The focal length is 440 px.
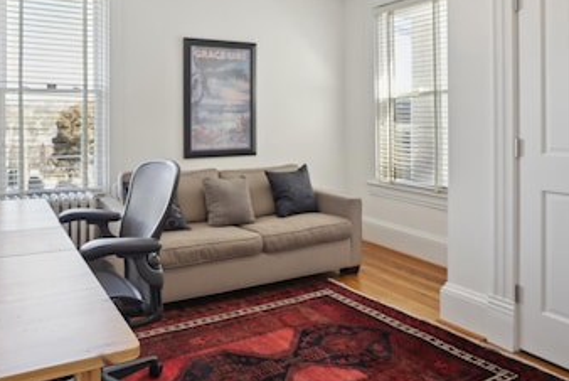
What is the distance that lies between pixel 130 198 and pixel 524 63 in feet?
7.03

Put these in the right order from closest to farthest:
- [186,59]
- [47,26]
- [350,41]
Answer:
1. [47,26]
2. [186,59]
3. [350,41]

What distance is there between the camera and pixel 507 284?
8.85 ft

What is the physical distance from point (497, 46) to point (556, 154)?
626 millimetres

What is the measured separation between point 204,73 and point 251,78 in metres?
0.50

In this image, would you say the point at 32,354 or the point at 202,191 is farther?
the point at 202,191

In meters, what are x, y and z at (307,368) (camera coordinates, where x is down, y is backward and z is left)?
(0.84, -2.35, -0.08)

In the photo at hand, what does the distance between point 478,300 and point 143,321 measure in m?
1.92

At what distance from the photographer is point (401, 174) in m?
4.46

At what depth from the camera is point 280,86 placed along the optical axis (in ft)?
14.3

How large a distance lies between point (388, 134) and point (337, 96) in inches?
27.4

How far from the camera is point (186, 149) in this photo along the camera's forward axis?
3.84m

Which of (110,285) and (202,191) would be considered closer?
(110,285)

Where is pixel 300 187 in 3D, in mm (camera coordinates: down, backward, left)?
(-47, -3804, -100)

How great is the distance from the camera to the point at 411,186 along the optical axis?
4341 mm

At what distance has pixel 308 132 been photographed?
465 centimetres

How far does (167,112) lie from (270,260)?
5.04ft

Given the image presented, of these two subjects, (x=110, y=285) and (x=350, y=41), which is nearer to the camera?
(x=110, y=285)

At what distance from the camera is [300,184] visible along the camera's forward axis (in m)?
3.82

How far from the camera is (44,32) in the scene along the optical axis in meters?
3.06

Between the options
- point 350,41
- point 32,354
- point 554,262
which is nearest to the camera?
point 32,354

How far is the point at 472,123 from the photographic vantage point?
273 centimetres

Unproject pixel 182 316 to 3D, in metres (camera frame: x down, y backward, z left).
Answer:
(0.76, -2.81, 0.65)
